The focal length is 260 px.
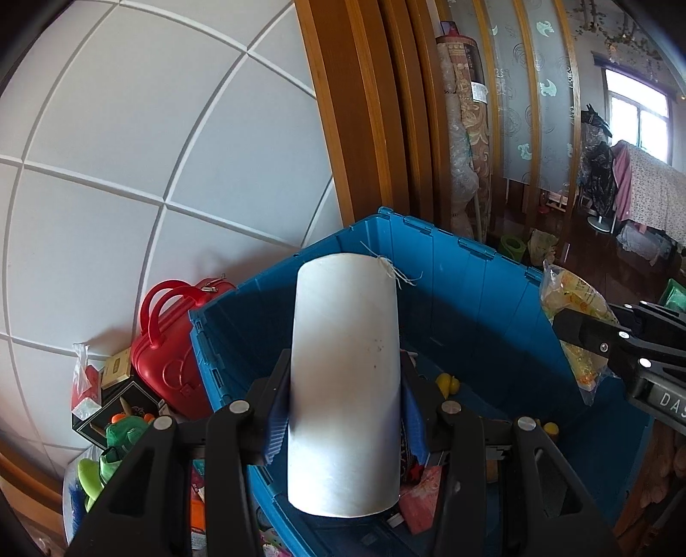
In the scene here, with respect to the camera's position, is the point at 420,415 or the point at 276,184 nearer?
the point at 420,415

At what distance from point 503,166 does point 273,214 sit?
1.20m

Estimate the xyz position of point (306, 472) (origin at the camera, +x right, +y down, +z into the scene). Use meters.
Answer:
(-0.012, 0.062, 0.074)

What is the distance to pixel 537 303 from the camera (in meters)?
0.29

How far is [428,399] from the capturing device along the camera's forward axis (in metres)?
0.08

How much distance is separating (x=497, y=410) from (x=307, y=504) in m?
0.52

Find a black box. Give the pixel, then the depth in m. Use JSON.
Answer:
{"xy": [129, 396], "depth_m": 0.425}

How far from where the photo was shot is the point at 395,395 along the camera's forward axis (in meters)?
0.09

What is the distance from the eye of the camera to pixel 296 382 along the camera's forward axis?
0.296ft

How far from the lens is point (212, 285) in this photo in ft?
1.75

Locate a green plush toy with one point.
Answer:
(122,433)

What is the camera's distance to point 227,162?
531mm

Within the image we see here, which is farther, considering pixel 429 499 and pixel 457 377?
pixel 457 377

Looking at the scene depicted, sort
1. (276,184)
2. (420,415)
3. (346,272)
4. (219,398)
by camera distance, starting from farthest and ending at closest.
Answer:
(276,184)
(219,398)
(346,272)
(420,415)

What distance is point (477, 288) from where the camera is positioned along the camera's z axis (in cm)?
37.8

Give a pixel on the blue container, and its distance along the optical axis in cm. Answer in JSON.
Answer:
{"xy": [472, 279], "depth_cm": 38.0}

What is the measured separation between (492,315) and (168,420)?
1.396 ft

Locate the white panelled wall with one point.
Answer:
(129, 150)

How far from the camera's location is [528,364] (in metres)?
0.34

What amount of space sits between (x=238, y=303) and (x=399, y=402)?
367 millimetres

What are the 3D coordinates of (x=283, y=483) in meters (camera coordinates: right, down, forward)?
(-0.048, 0.158, 0.168)
